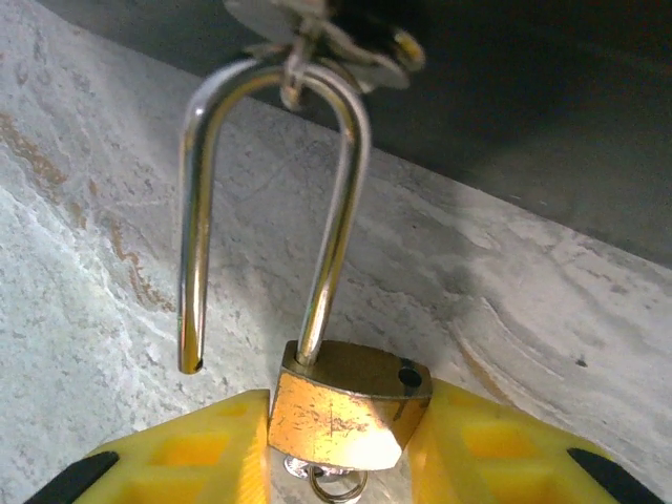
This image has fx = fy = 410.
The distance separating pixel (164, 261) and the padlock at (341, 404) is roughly 0.067 metres.
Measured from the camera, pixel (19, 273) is 0.127 metres away.
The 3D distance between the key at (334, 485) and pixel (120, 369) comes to 0.068 metres.
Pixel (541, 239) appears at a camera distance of 0.092 metres.
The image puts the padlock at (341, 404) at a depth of 0.078 metres.
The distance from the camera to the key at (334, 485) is 0.100 metres.
